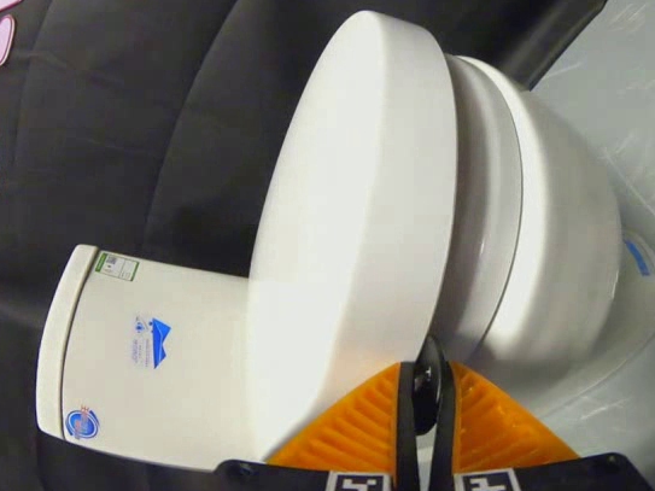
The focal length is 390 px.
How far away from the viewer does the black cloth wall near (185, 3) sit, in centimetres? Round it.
58

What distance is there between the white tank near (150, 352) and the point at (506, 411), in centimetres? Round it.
50

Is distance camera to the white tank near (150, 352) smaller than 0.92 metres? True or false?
true

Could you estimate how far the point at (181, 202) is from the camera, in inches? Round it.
36

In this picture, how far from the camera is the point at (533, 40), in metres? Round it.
0.72

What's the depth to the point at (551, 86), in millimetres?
758

